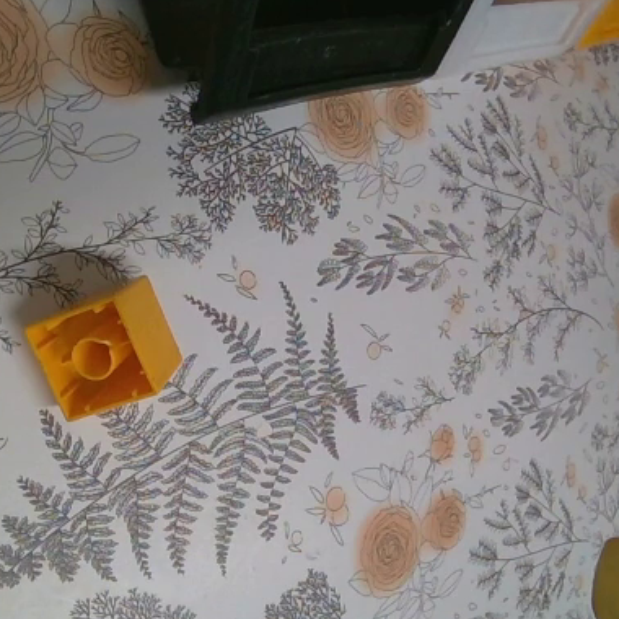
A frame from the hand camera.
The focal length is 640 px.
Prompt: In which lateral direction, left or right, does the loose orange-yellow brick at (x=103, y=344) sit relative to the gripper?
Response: left

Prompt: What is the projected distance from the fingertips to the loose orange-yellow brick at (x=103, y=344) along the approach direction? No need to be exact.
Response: 0.10 m

